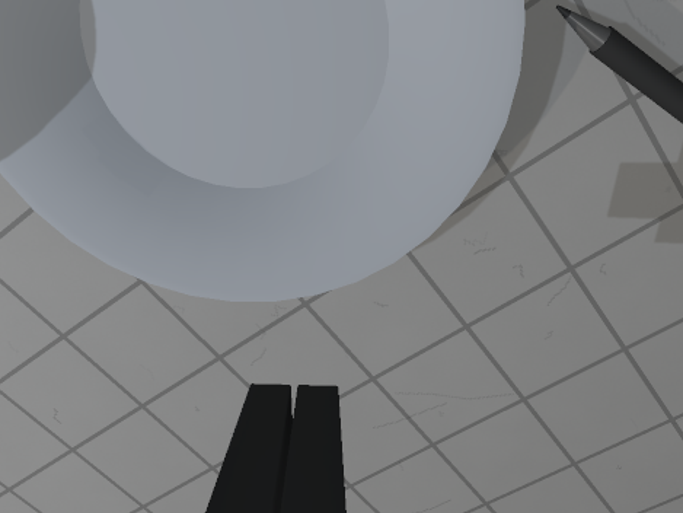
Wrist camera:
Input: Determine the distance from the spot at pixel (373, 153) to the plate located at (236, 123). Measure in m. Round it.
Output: approx. 0.04 metres
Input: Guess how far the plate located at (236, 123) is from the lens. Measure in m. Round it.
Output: approx. 0.18 metres
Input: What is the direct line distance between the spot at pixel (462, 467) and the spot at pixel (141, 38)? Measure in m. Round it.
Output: approx. 0.18 metres
